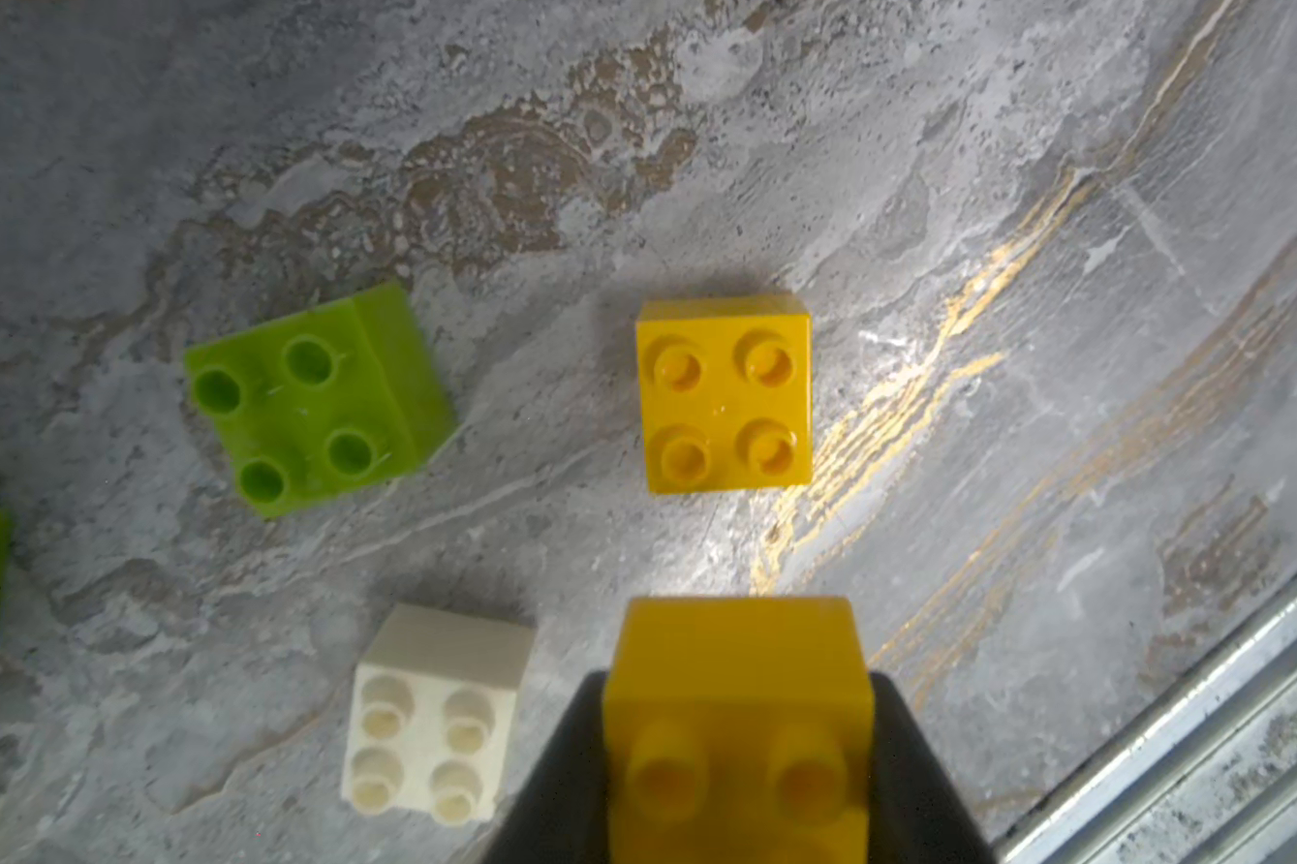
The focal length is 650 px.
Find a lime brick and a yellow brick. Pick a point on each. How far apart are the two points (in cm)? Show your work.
Lime brick: pixel (321, 394), depth ≈ 11.5 cm
Yellow brick: pixel (727, 374), depth ≈ 11.6 cm
Gap across the image ≈ 7.2 cm
Depth gap = 11.6 − 11.5 = 0.1 cm
Total distance = √(gap across the image² + depth gap²) = √(7.2² + 0.1²) = 7.2 cm
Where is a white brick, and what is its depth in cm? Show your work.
Location: (443, 664)
Opposite edges: (352, 703), (510, 732)
Size in pixels = √((510 − 352)² + (732 − 703)²) = 161 px
Actual size ≈ 3.2 cm
Depth = focal length × actual size ÷ size in pixels = 650 × 3.2 ÷ 161 = 12.9 cm
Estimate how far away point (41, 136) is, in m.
0.119
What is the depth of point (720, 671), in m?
0.077
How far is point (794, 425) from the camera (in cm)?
11.9
